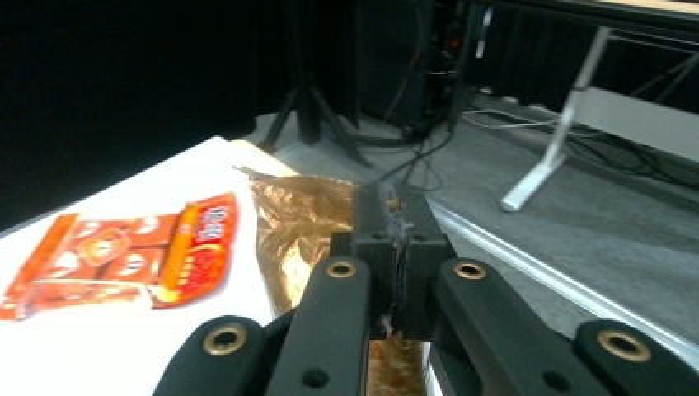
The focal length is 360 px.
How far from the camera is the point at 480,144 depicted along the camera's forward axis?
175.9cm

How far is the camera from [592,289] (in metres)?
1.156

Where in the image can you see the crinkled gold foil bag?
(292, 226)

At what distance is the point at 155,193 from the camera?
0.575m

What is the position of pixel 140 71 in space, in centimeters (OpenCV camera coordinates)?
(-66.1, -40.5, 113.6)

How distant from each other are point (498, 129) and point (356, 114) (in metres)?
0.792

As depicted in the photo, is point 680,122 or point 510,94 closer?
point 680,122

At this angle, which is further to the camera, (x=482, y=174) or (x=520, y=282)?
(x=482, y=174)

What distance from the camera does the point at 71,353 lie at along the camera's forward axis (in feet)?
1.262

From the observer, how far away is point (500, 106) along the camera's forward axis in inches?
79.00

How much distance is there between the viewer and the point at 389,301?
8.4cm

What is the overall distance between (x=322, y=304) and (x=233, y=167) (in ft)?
1.964

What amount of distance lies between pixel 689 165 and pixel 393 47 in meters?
1.451

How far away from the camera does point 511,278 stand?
1.199m

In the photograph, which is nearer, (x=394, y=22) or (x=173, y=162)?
(x=173, y=162)

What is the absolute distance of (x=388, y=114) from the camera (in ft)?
5.298

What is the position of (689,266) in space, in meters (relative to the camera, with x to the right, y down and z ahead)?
(1.166, 0.231, 1.213)

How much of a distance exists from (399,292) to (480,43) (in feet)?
5.721
